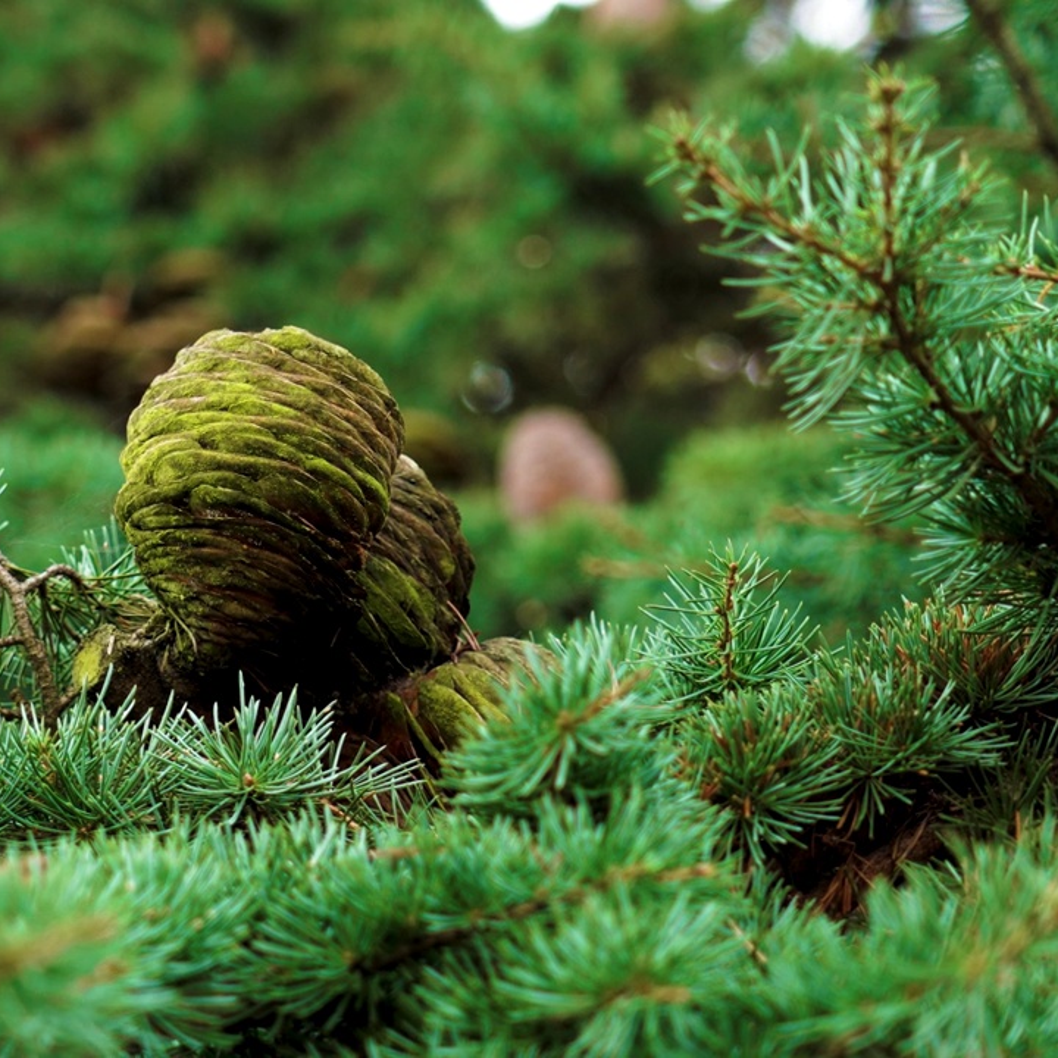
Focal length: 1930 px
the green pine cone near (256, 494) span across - 6 centimeters
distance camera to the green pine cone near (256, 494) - 41 centimeters
